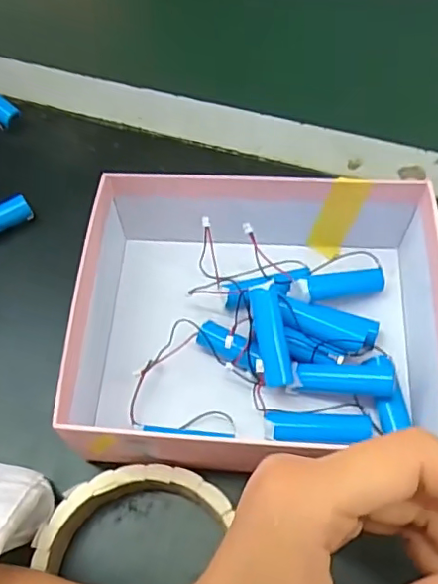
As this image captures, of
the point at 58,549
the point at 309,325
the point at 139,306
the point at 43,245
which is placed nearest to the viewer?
the point at 58,549

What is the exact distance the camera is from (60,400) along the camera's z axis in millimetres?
233

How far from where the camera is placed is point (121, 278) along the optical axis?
1.072 ft

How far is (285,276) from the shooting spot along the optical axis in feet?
0.97

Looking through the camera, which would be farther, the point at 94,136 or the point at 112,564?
the point at 94,136

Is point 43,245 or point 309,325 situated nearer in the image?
point 309,325

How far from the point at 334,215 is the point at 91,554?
20.5 cm

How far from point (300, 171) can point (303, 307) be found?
11.2 cm

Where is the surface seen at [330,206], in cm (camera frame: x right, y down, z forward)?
(5.7, -4.3, 29.6)

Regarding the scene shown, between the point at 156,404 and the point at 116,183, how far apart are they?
11.5cm

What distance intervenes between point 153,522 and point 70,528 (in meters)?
0.04

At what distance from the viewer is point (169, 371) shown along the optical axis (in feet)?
0.96

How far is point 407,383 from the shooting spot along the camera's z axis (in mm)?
288

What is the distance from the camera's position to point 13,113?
377 mm

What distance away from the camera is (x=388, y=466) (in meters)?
0.15

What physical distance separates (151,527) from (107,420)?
2.28 inches

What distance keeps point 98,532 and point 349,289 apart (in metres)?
0.17

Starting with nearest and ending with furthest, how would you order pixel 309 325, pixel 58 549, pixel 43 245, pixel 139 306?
pixel 58 549 < pixel 309 325 < pixel 139 306 < pixel 43 245

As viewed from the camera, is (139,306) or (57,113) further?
(57,113)

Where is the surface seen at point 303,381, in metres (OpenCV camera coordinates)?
(0.041, 0.044, 0.278)

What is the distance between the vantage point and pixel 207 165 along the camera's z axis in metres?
0.36

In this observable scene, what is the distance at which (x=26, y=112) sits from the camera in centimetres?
38.8

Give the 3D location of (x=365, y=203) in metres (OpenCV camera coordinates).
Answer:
(0.073, -0.044, 0.293)
